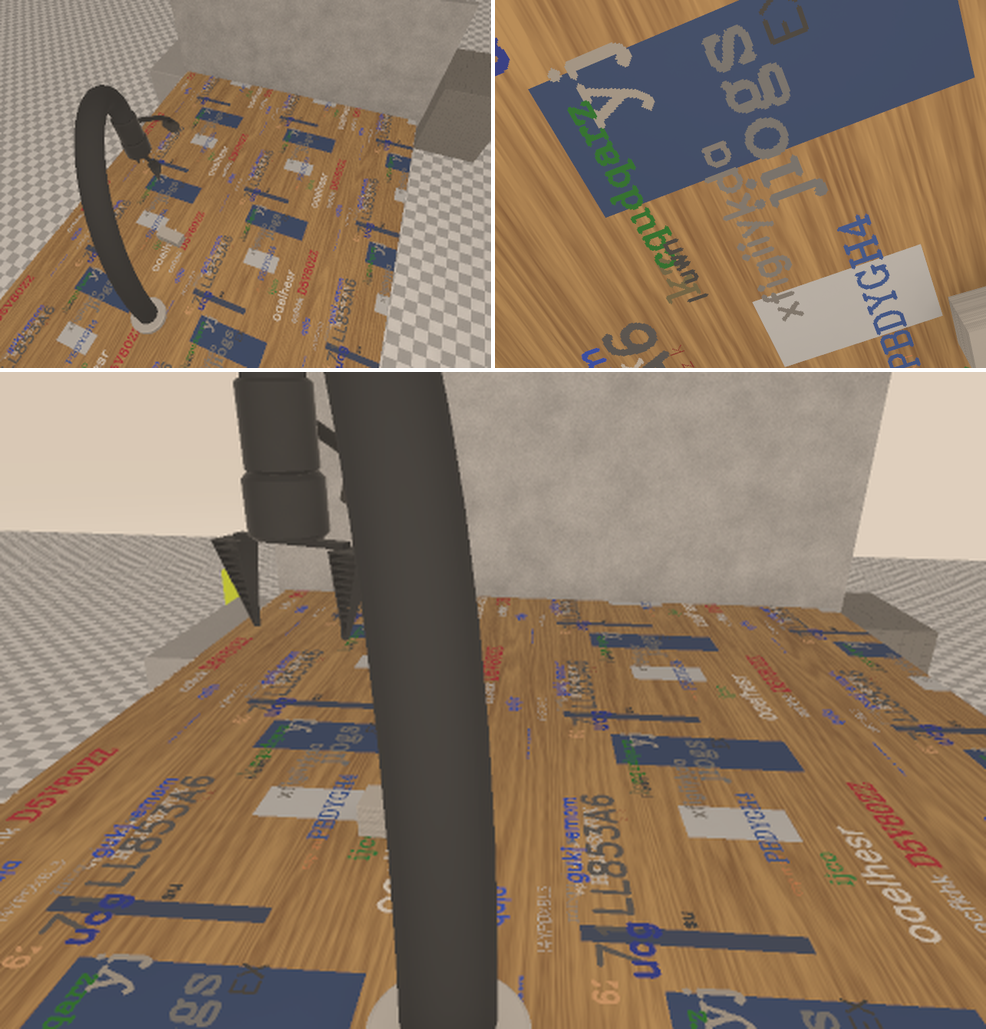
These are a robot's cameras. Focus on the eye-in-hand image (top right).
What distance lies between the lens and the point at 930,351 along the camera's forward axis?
297 millimetres

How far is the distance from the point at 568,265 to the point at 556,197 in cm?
3.8

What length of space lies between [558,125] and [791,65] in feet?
0.353

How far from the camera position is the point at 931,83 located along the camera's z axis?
23.0 cm

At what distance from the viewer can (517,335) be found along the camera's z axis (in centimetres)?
28.9

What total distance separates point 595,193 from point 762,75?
9.8cm

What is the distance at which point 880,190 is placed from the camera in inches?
9.95

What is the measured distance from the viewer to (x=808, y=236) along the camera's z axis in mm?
264

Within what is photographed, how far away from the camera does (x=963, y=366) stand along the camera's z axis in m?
0.302

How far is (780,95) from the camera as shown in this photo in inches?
9.16

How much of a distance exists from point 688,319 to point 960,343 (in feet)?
0.496

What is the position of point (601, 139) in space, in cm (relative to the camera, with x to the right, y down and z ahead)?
(-6.3, -2.0, 24.2)

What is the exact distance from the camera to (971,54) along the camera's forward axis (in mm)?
225

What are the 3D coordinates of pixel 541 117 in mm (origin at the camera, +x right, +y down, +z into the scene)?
(-88, -30, 237)

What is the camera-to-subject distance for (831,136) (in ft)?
0.790

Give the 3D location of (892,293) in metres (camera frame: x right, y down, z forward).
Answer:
(0.082, 0.059, 0.279)
